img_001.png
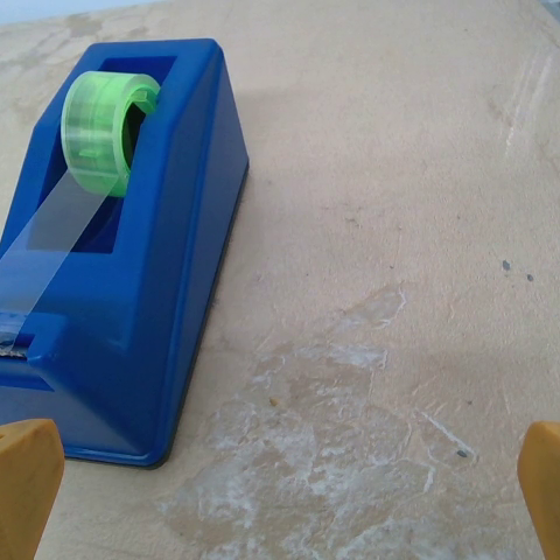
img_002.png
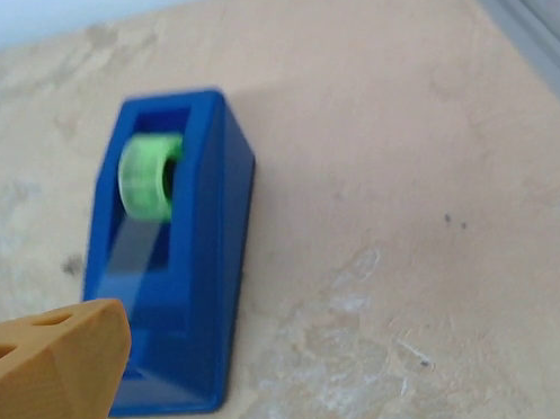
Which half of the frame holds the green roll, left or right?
left
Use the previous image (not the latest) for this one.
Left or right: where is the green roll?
left
